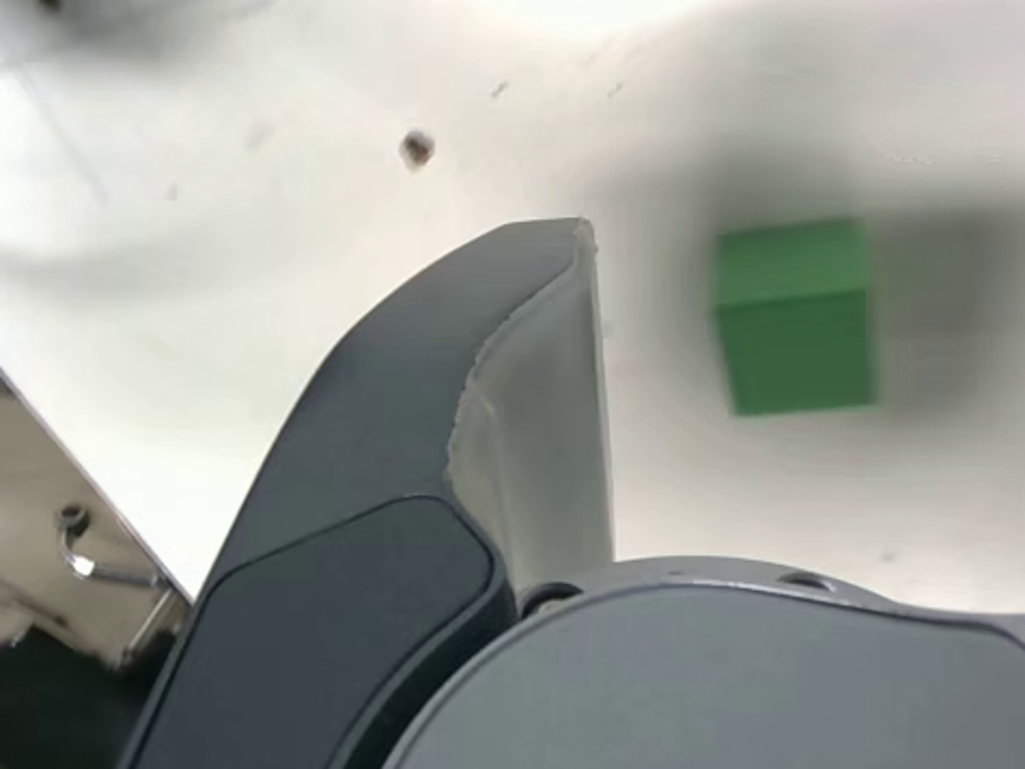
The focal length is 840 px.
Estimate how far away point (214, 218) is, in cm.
28.6
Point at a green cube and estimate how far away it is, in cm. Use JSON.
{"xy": [789, 283], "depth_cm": 22.4}
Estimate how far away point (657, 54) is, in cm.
22.7
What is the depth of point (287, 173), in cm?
27.0
